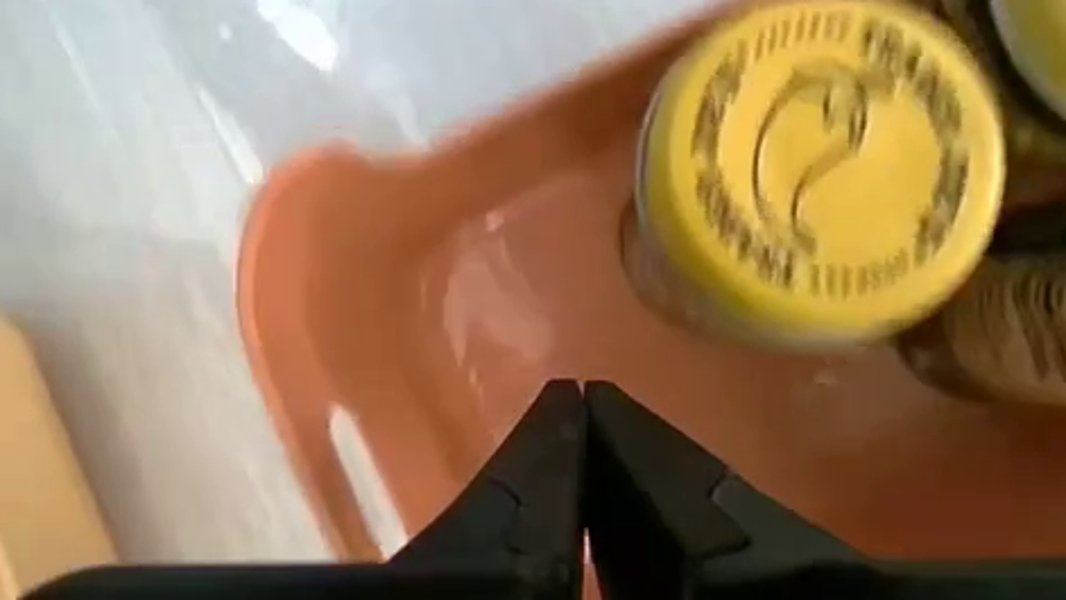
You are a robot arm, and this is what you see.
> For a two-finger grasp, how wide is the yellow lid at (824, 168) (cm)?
Just about 4.8 cm.
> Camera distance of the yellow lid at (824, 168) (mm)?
It's 98 mm away.
